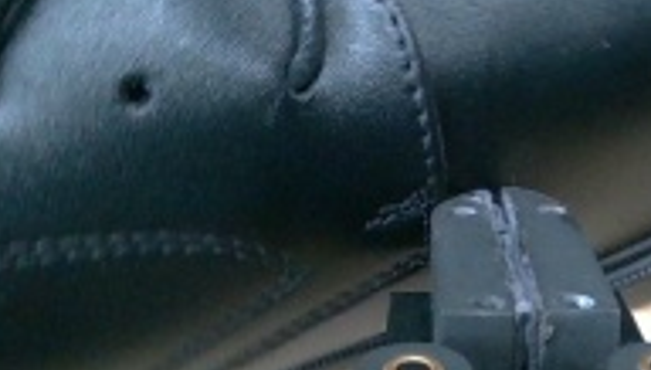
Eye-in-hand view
- the surface at (374, 229) distance from viewpoint: 10cm
- the surface at (510, 110) depth from viewpoint: 10cm
- the surface at (5, 103) observed depth: 9cm
- the surface at (561, 18) z distance from camera: 10cm
- depth of the surface at (120, 168): 9cm
- point-to-point distance the surface at (510, 110)–the surface at (120, 168): 5cm
